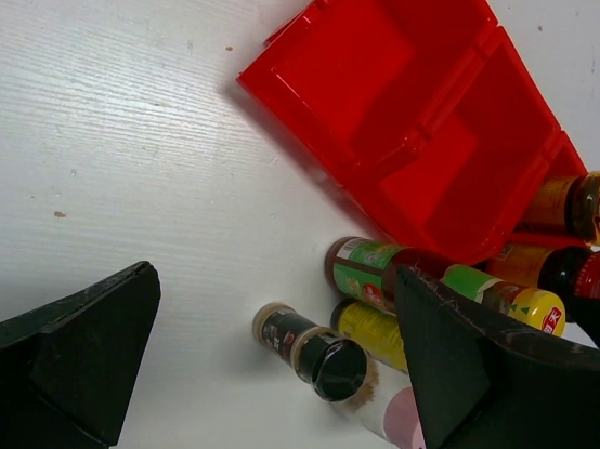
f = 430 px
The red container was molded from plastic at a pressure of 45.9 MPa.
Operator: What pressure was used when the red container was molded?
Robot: The red container was molded at a pressure of 45.9 MPa.
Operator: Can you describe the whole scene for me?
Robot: Two dark gripper fingers reach over a pale, wood-grained surface with a few crumbs on it. A bright red container with compartments sits toward the upper right, and a cluster of bottles and jars with colorful labels lies below and beside it. The left side of the surface is mostly empty.
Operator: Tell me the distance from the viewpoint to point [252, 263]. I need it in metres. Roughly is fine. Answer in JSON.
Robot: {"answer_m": 0.35}
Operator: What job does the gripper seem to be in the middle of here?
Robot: It seems to be picking up or sorting small bottles and jars beside a container.
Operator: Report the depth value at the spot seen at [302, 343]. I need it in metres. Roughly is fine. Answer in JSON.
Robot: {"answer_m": 0.29}
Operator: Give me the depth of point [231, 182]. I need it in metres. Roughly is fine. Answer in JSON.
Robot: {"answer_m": 0.34}
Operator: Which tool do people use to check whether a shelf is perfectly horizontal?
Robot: A spirit level
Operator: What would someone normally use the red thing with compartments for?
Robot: Holding and sorting small items
